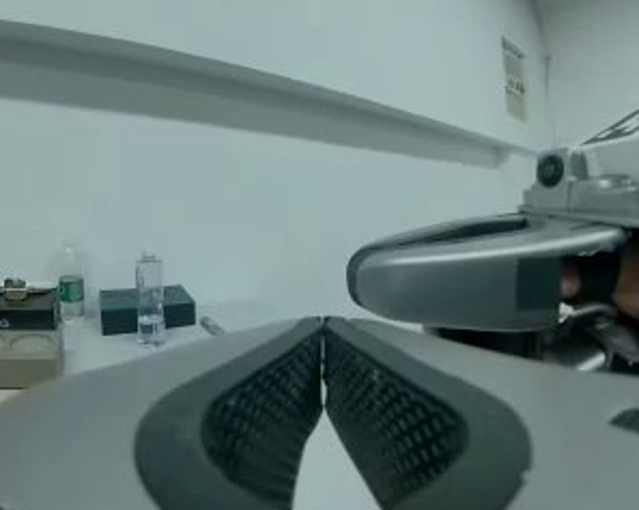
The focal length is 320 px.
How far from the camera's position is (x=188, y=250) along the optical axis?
3.221ft

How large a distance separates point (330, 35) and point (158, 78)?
0.602 meters

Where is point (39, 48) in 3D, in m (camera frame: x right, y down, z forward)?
(-0.763, -0.490, 0.584)

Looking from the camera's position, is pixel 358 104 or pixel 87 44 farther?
pixel 358 104

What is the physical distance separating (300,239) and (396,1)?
111.6cm

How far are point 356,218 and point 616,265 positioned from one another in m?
1.255

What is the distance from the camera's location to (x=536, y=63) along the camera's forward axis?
85.80 inches

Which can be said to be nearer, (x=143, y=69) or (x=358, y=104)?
(x=143, y=69)

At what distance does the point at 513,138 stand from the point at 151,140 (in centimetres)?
224.5

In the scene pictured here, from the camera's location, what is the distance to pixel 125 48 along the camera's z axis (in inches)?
25.82

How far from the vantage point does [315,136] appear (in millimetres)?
1152

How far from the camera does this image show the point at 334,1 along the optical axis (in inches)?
36.12

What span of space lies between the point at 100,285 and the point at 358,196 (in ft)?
3.234

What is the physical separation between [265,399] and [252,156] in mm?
1029

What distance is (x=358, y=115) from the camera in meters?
1.252

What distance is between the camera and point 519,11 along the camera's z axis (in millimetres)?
1925

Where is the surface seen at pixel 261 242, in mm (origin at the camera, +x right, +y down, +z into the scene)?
(-199, -41, 1119)

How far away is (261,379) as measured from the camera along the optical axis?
0.086 meters

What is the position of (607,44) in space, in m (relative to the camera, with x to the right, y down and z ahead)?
(2.444, -1.567, 1.743)

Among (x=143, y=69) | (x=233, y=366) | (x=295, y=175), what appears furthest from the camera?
(x=295, y=175)

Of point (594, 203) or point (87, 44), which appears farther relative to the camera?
point (87, 44)

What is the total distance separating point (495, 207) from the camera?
2.125 meters

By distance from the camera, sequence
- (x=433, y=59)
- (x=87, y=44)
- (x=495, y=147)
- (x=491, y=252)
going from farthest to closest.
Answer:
(x=495, y=147)
(x=433, y=59)
(x=87, y=44)
(x=491, y=252)
